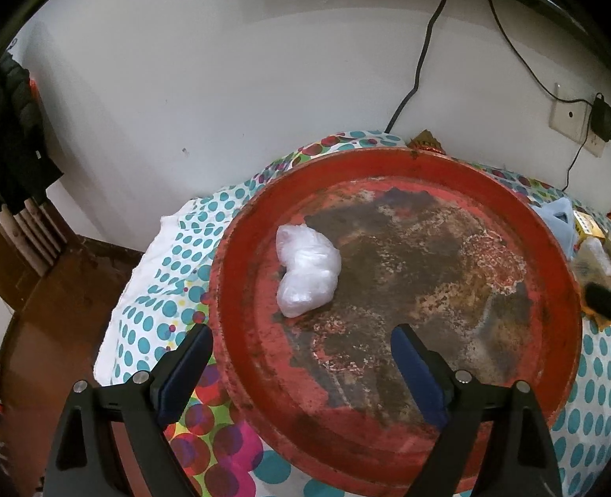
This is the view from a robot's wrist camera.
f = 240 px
Input: Compared with the spot at pixel 181,381, is the spot at pixel 351,297 closer to the camera? (Y/N)
Output: N
Input: How far into the scene is the spot at pixel 453,306, counting from the camera (inches)? No need to be exact.
Output: 6 inches
Input: Which one is closer up, the spot at pixel 320,240 or the spot at pixel 326,109?
Output: the spot at pixel 320,240
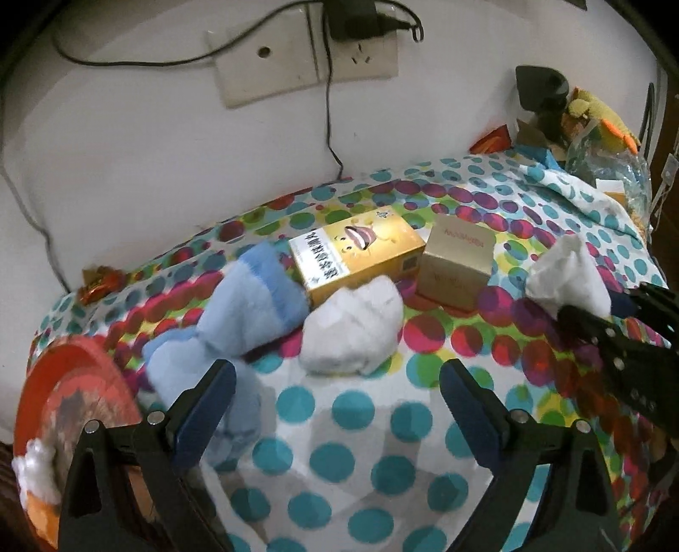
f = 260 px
Input: Compared with the spot at pixel 329,75, is the spot at pixel 431,419 closer to the camera? (Y/N)
Output: Y
Input: How far into the scene is the spot at pixel 296,235, counting from the camera (inches)? No need to be exact.
Output: 9 inches
Input: Which one is closer up, the spot at pixel 154,211 or the spot at pixel 461,335?
Output: the spot at pixel 461,335
